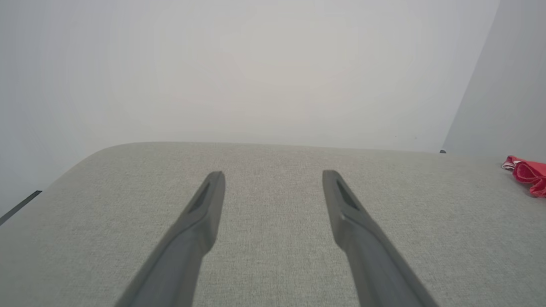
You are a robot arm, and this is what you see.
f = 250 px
nearer to lens (pixel (525, 245) / pixel (232, 80)):
pixel (525, 245)
nearer item, pixel (110, 120) vs pixel (304, 52):
pixel (304, 52)
pixel (173, 148) distance from pixel (304, 52):
41.4 cm
estimated depth of pixel (127, 135):
77.7 cm
distance pixel (525, 245) to pixel (110, 120):
95.7 cm
